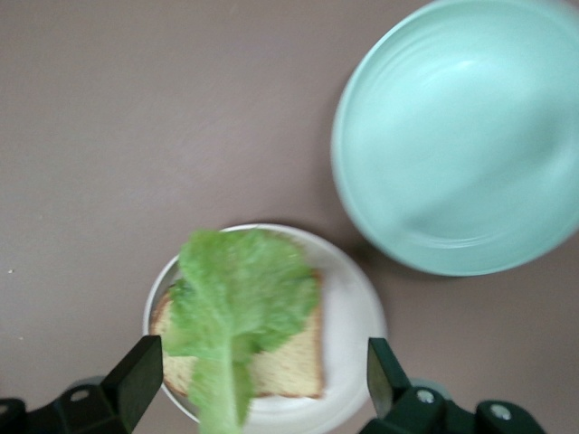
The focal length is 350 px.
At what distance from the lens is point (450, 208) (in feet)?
0.916

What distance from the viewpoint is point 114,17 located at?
0.272 m

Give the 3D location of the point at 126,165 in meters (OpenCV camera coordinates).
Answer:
(-0.140, -0.044, 0.294)

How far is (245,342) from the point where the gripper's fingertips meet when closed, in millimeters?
113

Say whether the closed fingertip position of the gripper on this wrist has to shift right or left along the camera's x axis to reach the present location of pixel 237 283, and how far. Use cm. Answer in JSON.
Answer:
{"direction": "left", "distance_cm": 3.0}

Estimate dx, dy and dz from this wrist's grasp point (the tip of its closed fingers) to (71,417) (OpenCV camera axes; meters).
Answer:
(-0.050, -0.005, -0.068)

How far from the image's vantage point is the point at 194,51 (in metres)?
0.273

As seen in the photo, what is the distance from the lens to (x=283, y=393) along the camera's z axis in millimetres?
302

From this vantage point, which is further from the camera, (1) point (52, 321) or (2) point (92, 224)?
(1) point (52, 321)

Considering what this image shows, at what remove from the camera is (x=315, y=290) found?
0.282 meters

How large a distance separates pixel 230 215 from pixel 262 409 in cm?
17.7

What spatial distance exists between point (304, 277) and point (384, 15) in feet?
0.685

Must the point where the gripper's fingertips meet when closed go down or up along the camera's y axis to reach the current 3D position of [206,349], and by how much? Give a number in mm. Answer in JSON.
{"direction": "down", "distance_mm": 37}

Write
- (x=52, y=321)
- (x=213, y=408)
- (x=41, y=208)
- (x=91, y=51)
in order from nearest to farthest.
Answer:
1. (x=213, y=408)
2. (x=91, y=51)
3. (x=41, y=208)
4. (x=52, y=321)

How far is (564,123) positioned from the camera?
10.22 inches

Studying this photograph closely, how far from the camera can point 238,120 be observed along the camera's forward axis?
282 millimetres

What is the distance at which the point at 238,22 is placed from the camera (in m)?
0.268

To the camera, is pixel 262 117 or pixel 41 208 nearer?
pixel 262 117

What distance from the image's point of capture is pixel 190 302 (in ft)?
0.867

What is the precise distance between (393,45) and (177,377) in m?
0.310

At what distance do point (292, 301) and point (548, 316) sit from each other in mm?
223

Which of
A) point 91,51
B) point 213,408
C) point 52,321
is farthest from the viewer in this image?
point 52,321

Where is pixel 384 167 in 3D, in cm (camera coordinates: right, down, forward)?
(7.2, -4.0, 27.5)

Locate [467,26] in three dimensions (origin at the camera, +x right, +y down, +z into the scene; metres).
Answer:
(0.125, -0.137, 0.248)

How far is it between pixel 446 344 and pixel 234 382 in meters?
0.187

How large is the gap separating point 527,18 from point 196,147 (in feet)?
0.844

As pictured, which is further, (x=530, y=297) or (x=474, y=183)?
(x=530, y=297)
